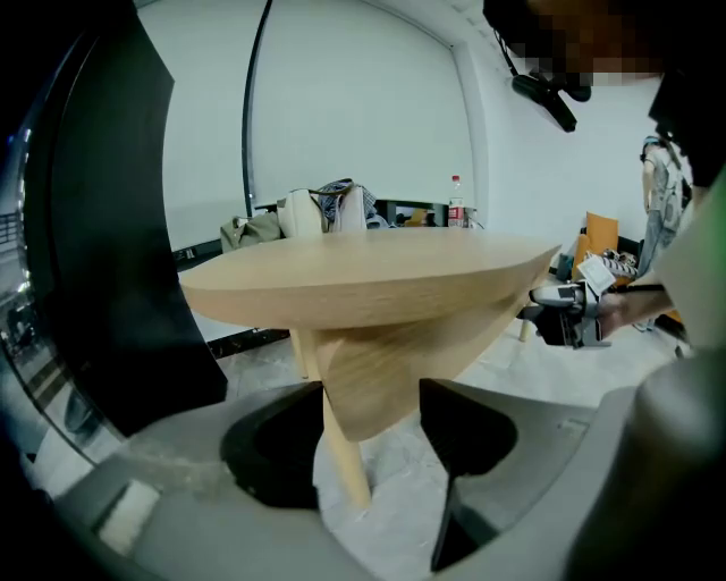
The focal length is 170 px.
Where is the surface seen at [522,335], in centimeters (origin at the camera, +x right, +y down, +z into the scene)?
(68.5, 18.4, 58.9)

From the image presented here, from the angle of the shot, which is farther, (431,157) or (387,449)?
(431,157)

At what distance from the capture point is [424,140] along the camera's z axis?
3.078 feet

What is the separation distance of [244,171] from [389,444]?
1168mm

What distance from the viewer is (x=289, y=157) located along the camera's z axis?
2.321 ft

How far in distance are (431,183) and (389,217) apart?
1.450ft

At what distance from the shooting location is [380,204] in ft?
3.497

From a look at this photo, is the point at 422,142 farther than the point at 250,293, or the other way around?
the point at 422,142

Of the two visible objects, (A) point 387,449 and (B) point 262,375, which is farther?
(B) point 262,375

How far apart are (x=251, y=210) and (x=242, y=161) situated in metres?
0.253

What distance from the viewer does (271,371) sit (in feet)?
1.853

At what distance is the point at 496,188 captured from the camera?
1.213 meters

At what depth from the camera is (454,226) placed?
25.85 inches

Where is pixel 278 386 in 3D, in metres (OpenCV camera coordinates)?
(-0.303, 0.318, 0.505)

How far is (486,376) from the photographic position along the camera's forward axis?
1.556 feet

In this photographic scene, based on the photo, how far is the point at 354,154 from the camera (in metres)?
0.828

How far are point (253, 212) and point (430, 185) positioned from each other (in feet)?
3.842

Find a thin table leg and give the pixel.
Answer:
[347,455]
